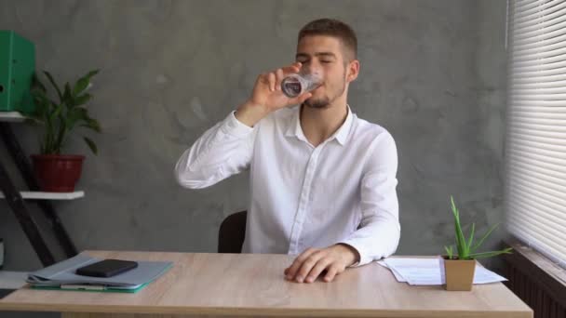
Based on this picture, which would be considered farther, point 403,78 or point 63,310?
point 403,78

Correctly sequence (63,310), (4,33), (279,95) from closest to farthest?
(63,310) → (279,95) → (4,33)

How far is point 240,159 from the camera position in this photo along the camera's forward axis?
2.26 meters

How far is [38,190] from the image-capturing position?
3.37m

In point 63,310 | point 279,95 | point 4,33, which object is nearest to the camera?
point 63,310

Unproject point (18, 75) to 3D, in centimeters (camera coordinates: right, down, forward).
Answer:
(-130, -41, 314)

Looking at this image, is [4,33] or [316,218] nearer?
[316,218]

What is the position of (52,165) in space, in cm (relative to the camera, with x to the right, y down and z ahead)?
(-113, 3, 314)

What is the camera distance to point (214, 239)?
11.1 feet

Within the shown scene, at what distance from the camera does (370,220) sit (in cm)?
197

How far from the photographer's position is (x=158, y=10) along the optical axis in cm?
334

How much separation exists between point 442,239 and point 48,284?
2313mm

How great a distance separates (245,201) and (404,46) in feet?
3.74

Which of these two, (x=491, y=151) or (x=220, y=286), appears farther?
(x=491, y=151)

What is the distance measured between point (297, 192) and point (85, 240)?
1679 millimetres

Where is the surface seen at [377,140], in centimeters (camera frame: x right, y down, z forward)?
(32, -6, 220)

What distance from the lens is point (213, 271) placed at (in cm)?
158

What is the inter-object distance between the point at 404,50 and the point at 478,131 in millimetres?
552

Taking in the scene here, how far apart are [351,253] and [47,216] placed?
222cm

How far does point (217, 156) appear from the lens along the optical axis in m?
2.09

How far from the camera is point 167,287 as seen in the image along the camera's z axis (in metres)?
1.43

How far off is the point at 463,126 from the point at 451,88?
0.66ft

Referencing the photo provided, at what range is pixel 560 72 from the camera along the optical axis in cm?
242
